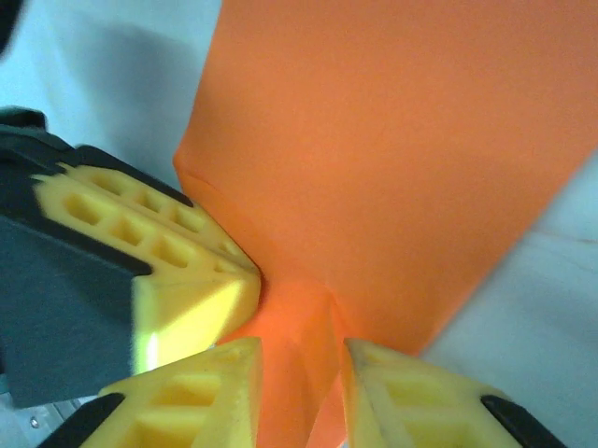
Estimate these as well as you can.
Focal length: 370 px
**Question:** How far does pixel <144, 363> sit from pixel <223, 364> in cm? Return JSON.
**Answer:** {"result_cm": 2.9}

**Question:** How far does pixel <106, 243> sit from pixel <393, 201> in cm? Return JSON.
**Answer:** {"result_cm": 6.7}

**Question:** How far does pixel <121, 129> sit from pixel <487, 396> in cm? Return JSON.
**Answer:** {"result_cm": 15.2}

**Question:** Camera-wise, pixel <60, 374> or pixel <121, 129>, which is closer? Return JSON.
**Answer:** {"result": "pixel <60, 374>"}

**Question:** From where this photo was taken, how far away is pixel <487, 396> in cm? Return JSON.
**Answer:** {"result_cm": 6.4}

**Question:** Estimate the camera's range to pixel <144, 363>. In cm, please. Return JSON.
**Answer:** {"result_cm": 9.1}

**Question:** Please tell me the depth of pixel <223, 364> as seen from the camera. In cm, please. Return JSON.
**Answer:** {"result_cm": 7.5}

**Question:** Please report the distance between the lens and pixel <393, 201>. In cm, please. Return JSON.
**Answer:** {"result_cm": 8.5}

